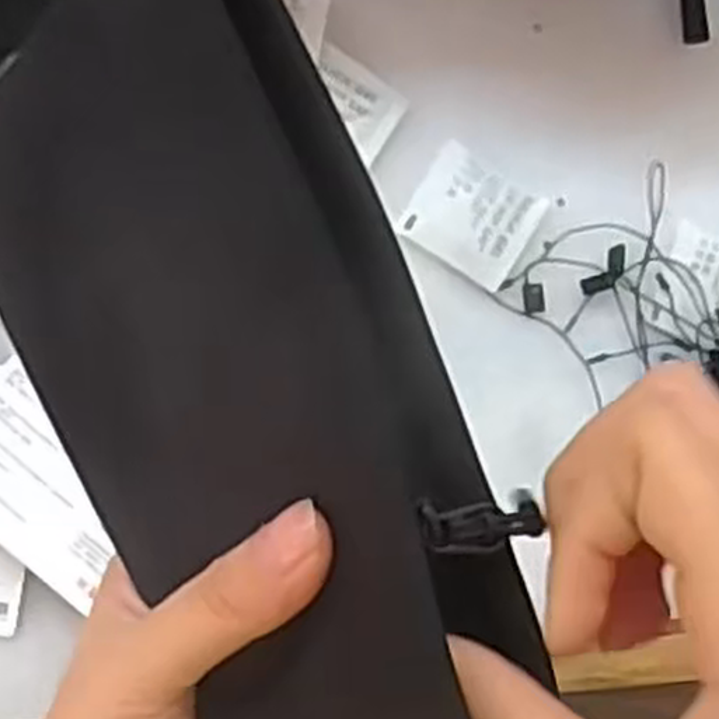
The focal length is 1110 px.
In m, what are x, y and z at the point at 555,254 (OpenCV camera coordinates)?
(0.070, -0.036, 0.403)

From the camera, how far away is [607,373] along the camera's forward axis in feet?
1.293

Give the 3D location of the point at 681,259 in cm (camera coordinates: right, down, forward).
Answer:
(11.4, -3.4, 39.9)

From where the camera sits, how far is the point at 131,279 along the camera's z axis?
23.4cm

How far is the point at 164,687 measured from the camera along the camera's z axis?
225 millimetres

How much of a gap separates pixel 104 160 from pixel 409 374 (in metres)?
0.075

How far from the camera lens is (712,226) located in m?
0.405

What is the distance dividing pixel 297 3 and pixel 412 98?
0.050 metres

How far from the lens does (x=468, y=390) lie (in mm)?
400

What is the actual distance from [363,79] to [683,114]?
117mm

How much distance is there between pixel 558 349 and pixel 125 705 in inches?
8.73

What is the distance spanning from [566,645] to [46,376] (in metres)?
0.124

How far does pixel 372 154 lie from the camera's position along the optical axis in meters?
0.403

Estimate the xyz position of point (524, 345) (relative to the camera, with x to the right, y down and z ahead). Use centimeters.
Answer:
(5.9, -0.4, 39.7)

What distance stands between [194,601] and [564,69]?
27.2cm

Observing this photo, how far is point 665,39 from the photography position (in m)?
0.423

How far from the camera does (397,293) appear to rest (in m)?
0.209

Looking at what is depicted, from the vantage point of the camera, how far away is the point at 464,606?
0.202 metres
